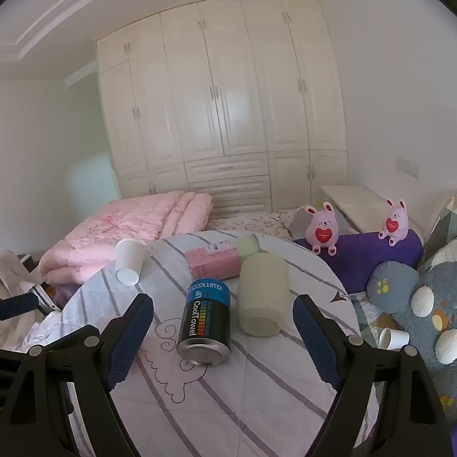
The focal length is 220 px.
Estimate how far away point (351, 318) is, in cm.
26.5
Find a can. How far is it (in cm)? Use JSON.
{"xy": [203, 343], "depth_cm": 21.8}
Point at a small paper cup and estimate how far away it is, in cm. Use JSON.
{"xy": [391, 340], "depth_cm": 42.1}
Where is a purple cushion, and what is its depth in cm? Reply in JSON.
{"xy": [361, 252], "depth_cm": 62.6}
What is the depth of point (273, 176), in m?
1.925
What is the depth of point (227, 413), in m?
0.180
